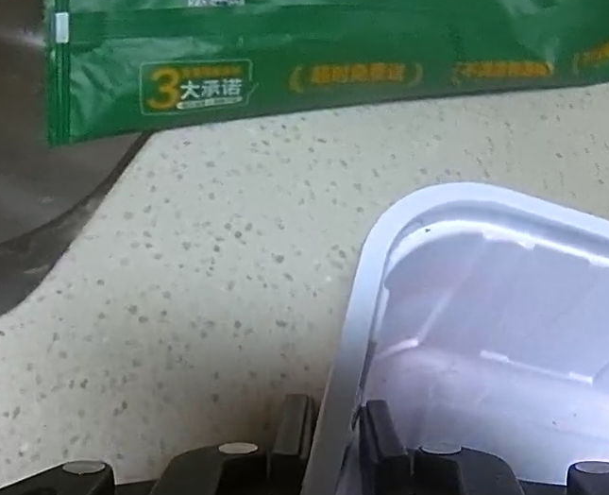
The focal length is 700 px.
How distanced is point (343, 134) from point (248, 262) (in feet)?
0.203

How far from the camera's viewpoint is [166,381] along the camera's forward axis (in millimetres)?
174

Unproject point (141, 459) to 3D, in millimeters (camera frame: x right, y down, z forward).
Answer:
(-39, 51, 161)

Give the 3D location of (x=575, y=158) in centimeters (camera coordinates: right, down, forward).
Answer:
(10.0, -3.3, 24.8)

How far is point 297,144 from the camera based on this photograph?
0.228 m

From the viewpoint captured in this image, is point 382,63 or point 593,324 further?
point 382,63

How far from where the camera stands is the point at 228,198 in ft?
0.689

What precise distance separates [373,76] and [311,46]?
26 millimetres

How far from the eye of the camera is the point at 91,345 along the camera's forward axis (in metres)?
0.176

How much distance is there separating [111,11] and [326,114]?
0.080 meters

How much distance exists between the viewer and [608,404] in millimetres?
182

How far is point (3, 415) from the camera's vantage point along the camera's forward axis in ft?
0.525

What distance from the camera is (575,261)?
0.151m

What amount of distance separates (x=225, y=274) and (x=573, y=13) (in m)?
0.177

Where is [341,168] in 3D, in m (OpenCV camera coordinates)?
(0.012, -0.025, 0.224)

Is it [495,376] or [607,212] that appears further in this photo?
[607,212]

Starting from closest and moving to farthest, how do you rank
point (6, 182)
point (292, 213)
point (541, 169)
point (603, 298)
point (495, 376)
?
point (603, 298)
point (495, 376)
point (292, 213)
point (541, 169)
point (6, 182)

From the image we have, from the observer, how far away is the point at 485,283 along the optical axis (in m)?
0.162

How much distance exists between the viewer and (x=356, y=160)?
8.97 inches

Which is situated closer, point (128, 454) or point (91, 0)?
point (128, 454)

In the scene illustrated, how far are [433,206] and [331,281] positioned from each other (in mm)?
59

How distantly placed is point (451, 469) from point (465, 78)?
0.575 ft

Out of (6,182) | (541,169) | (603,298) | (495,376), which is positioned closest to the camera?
(603,298)
